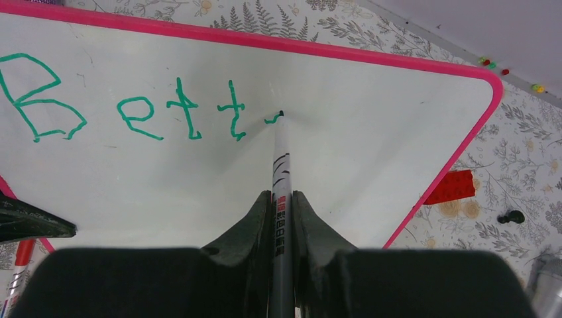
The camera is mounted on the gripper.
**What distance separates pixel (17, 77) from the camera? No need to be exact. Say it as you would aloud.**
sixteen centimetres

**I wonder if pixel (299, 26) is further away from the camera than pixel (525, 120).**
nope

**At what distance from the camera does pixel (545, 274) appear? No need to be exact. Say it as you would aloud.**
forty-three centimetres

